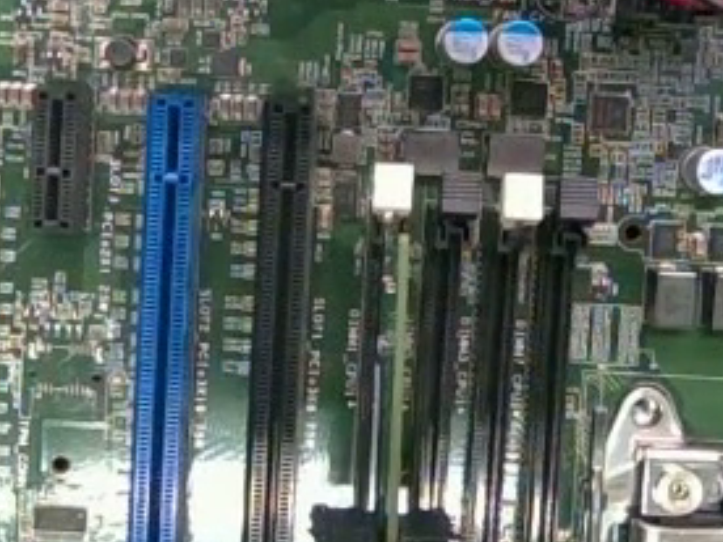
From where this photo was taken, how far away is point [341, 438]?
196 mm
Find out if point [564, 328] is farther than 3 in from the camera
yes
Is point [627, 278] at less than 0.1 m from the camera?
no
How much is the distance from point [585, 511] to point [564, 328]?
35 mm
